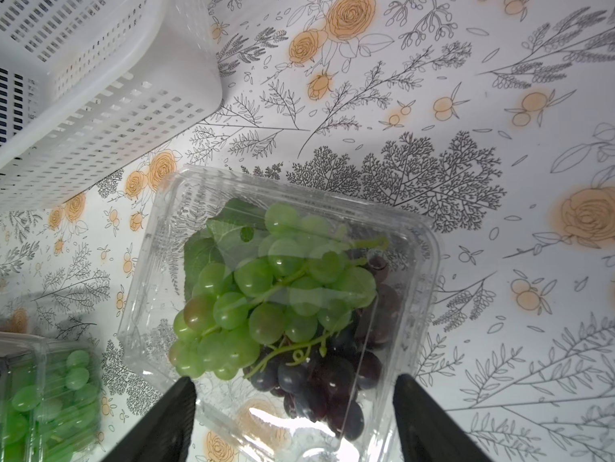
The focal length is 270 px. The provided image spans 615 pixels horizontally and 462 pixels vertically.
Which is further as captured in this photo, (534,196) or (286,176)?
(286,176)

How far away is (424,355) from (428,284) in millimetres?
40

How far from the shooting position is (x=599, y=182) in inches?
6.03

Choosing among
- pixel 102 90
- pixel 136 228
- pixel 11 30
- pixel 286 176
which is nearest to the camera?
pixel 102 90

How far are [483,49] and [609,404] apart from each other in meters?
0.195

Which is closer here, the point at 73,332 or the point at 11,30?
the point at 73,332

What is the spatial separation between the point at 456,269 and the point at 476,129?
8.2 cm

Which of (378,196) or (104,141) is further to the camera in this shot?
(104,141)

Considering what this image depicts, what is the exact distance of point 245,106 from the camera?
24.3 centimetres

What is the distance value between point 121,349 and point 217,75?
0.851 ft

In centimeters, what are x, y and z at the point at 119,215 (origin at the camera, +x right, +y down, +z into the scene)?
(-20.7, -1.6, 28.4)

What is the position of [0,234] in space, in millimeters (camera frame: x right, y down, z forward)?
(-455, 5, 372)

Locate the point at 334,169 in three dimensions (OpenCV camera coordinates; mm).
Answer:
(20, -43, 205)

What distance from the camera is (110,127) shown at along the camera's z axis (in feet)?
0.671

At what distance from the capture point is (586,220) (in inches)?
6.02

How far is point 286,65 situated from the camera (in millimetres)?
233

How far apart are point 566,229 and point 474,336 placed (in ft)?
0.236

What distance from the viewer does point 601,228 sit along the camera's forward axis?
0.493 ft

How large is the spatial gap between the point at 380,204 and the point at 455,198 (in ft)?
0.146

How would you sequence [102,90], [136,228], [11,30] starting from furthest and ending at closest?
[11,30], [136,228], [102,90]

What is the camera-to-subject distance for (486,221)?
0.550 ft

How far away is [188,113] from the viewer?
230 millimetres

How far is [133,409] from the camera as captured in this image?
241 mm
